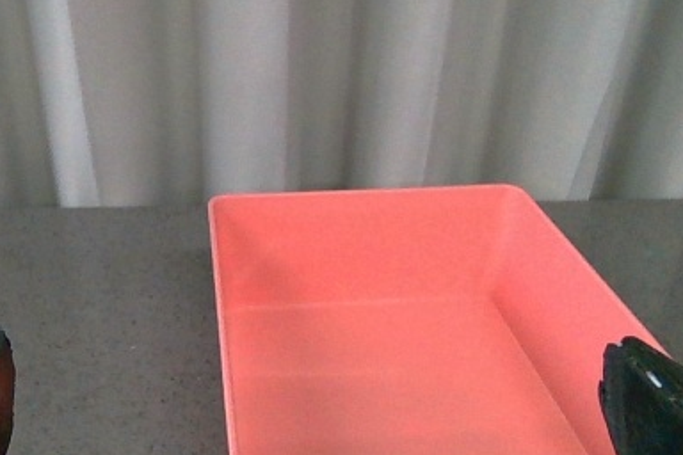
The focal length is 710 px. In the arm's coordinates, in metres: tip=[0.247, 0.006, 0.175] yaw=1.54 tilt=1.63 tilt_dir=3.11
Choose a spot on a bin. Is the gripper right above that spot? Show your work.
Bin: pixel (417, 404)
Going straight down, the gripper lands: below the picture
Error right in the picture: about 0.108 m
Error up in the picture: about 0.295 m
Picture right, in the arm's axes = (cos(yaw), sin(yaw)) = (cos(1.54), sin(1.54)) = (0.031, 1.000)
Picture up, in the arm's axes = (-sin(yaw), cos(yaw)) = (-1.000, 0.031)
Move = error right * picture right + error up * picture up = 0.108 * (0.031, 1.000) + 0.295 * (-1.000, 0.031) = (-0.292, 0.117) m
New position = tip + move = (0.247, 0.006) + (-0.292, 0.117) = (-0.045, 0.123) m
Length of the move = sqrt((-0.292)^2 + 0.117^2) = 0.315 m
Lined up (within 0.02 m)? 0.315 >= 0.02, so no
